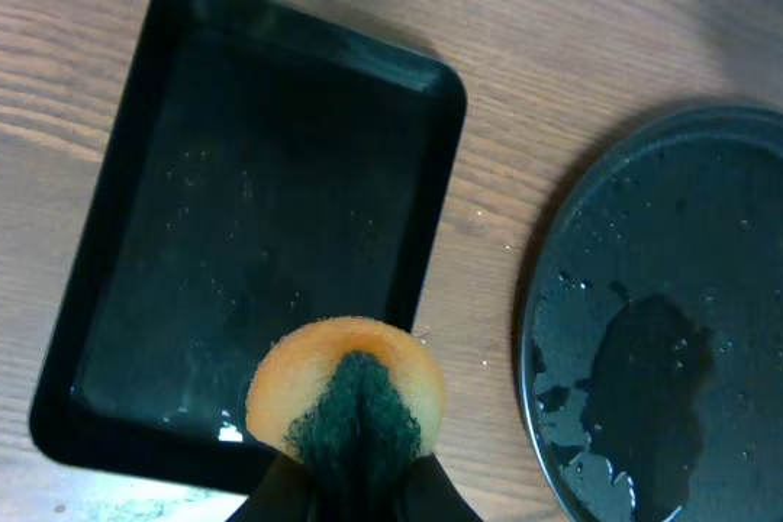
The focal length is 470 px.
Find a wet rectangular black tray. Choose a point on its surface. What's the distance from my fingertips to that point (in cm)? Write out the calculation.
Where the fingertips would meet: pixel (350, 428), depth ≈ 9.5 cm
Wet rectangular black tray: pixel (258, 232), depth ≈ 29.6 cm
Ahead = object depth − fingertip depth = 29.6 − 9.5 = 20.1 cm
Right of the fingertips ≈ -6.0 cm
Down from the fingertips ≈ -5.2 cm
Distance = √(ahead² + right² + down²) = √(20.1² + (-6.0)² + (-5.2)²) = 21.6 cm
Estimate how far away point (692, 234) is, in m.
0.36
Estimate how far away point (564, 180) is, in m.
0.34
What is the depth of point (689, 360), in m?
0.36
